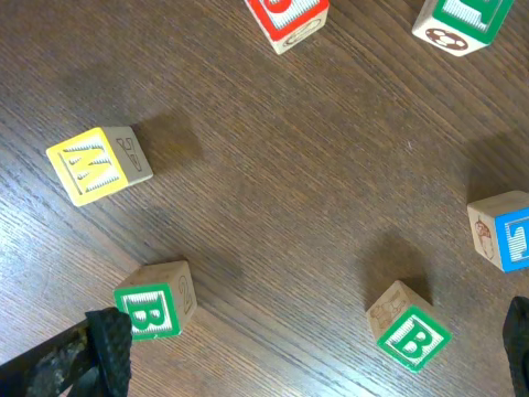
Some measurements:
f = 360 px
The approach depth from the fingertips to the cube near (99, 161) is about 8.7 centimetres.
The approach depth from the fingertips to the red-printed block near (290, 18) is about 10.3 centimetres.
The approach depth from the fingertips to the green-faced block near (155, 296) is about 7.0 centimetres.
The planar move that aligns the end effector with the cube near (99, 161) is 9.7 centimetres to the left and 1.4 centimetres up.
The TCP, moving up or down in the tool frame to center on the red-printed block near (290, 18), needs to go 7.5 centimetres up.
